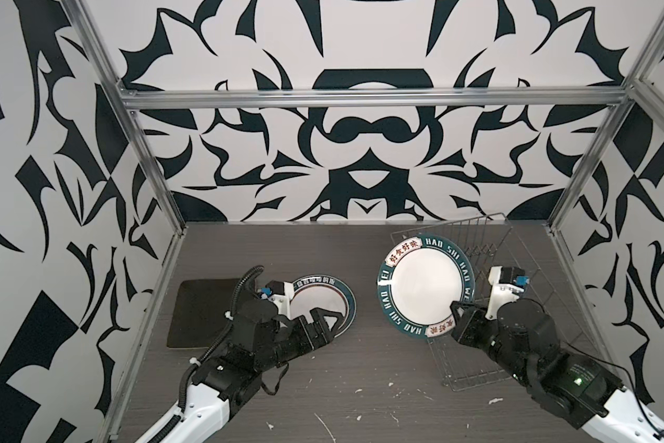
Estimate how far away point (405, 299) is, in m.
0.797
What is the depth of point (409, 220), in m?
1.292
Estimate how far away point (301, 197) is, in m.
1.218
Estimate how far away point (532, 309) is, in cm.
53.1
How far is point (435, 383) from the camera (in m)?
0.901
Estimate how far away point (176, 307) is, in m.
1.022
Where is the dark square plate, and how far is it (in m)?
(188, 295), 1.049 m
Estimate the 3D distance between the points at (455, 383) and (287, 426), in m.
0.384
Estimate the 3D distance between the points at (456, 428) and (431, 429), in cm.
5.3
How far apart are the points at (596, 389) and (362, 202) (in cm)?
86.6
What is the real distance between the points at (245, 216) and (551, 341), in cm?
99.6
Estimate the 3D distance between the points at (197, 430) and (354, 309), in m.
0.550
